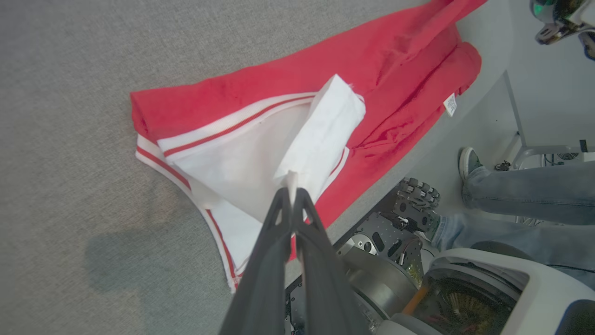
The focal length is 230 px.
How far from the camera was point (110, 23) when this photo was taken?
0.152 metres

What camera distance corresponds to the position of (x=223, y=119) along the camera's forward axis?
17.9cm

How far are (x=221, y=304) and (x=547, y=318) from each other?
0.296 metres

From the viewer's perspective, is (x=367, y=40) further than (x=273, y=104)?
Yes

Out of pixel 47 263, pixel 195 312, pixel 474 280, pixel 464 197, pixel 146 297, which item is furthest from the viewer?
pixel 464 197

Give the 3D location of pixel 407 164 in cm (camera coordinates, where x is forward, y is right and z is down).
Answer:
(30.7, 14.8, -1.8)

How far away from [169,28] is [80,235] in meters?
0.163

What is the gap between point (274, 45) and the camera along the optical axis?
218 millimetres

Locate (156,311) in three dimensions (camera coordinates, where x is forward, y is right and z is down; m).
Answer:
(0.175, -0.112, 0.105)

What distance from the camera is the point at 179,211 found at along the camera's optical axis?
179mm

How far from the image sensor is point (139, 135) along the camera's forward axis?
0.530 feet

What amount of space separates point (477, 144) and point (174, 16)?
933mm

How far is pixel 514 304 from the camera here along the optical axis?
0.793ft

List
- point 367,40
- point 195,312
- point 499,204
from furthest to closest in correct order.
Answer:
point 499,204 > point 367,40 > point 195,312

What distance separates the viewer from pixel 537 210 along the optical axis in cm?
56.9

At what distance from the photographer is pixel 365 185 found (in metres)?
0.256

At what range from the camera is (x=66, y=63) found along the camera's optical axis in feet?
0.460

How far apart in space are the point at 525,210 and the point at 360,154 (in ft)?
2.163

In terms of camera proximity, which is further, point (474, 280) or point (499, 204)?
point (499, 204)

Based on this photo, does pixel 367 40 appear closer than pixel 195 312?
No

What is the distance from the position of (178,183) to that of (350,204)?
0.561 feet

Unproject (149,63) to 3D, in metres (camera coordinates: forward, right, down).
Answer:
(0.165, -0.110, -0.085)

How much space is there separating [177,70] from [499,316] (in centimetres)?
41.2
